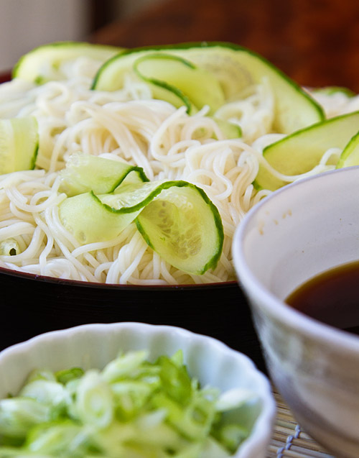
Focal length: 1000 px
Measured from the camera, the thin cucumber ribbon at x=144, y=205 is 35.2 centimeters away.
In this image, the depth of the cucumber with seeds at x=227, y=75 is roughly 46.6 centimeters.
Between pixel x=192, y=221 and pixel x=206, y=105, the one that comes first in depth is pixel x=192, y=221.
